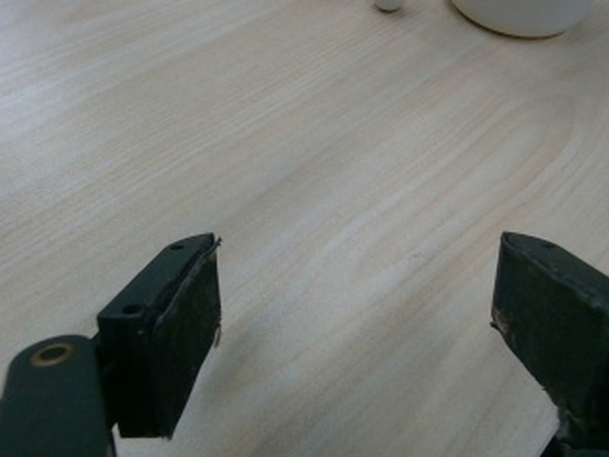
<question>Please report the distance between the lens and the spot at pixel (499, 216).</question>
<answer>From where the picture was taken, the spot at pixel (499, 216) is about 14.0 cm away.</answer>
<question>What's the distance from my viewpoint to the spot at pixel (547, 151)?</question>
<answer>From the lens, the spot at pixel (547, 151) is about 15.6 cm away.</answer>
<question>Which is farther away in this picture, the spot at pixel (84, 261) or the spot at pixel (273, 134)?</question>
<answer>Of the spot at pixel (84, 261) and the spot at pixel (273, 134), the camera is farther from the spot at pixel (273, 134).</answer>
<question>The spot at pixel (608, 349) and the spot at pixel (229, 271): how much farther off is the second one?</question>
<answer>The spot at pixel (229, 271) is farther from the camera than the spot at pixel (608, 349) by 6.8 cm.</answer>
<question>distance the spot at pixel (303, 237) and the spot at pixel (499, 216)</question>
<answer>Going straight from the spot at pixel (303, 237) to the spot at pixel (499, 216) covers 6.9 cm.</answer>
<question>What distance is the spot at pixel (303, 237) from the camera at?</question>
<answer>From the lens, the spot at pixel (303, 237) is about 13.5 cm away.</answer>
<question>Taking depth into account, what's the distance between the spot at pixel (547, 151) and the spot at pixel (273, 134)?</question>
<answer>Measured point to point, the spot at pixel (547, 151) and the spot at pixel (273, 134) are 10.7 cm apart.</answer>
